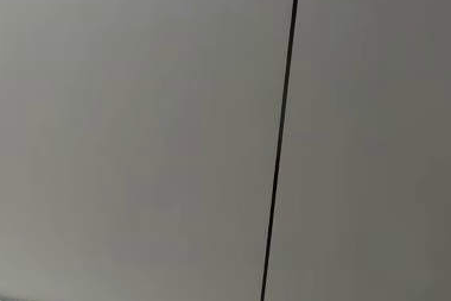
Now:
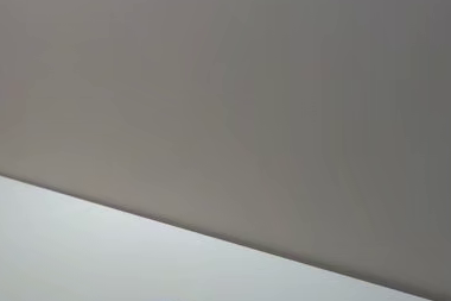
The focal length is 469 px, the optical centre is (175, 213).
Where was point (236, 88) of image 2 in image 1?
[29, 175]
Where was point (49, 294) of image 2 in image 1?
out of view
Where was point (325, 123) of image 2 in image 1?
[102, 205]
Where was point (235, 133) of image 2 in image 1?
[30, 212]
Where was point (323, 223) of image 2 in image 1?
[107, 285]
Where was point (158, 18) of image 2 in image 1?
out of view
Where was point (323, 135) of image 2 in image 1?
[101, 215]
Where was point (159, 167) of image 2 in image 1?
out of view
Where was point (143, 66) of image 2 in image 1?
out of view
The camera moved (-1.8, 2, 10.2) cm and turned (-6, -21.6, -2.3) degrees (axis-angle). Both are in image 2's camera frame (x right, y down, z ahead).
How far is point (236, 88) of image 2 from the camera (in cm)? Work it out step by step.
In image 1: (29, 175)
Lens distortion: small
With the camera's turn undone = (29, 175) rotated by (6, 21.6, 2.3) degrees = (212, 125)
Shift in y = 125 − 88 = 37 px
Pixels from centre = 125 − 213 = -88 px
Depth = (focal length × move down − pixels from centre × move ahead) ÷ shift = (469 × 2 − (-88) × 10.2) ÷ 37 = (938 − (-897.6)) ÷ 37 = 1835.6 ÷ 37 = 49.6 cm
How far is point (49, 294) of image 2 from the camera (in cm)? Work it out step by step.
In image 1: out of view, so can't triangulate
Depth by eye ≈ 54.2 cm
